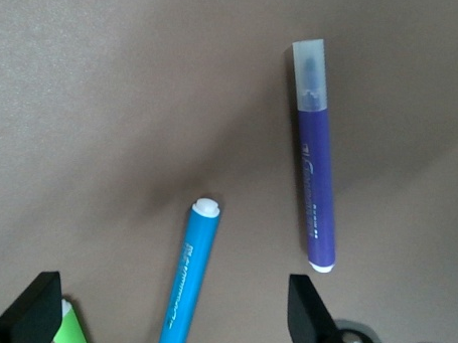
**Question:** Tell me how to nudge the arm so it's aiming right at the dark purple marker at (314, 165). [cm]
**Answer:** right by 7.0, up by 4.2

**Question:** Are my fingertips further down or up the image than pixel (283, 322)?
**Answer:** up

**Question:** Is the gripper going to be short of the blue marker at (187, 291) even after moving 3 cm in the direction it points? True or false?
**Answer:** true

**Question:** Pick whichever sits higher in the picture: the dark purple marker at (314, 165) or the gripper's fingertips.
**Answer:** the dark purple marker at (314, 165)

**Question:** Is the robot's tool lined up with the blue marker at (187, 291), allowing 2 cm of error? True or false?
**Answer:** false

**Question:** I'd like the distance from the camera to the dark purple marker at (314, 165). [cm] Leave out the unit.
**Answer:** 20.8

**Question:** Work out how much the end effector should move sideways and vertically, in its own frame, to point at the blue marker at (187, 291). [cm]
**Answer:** right by 0.2, down by 3.2

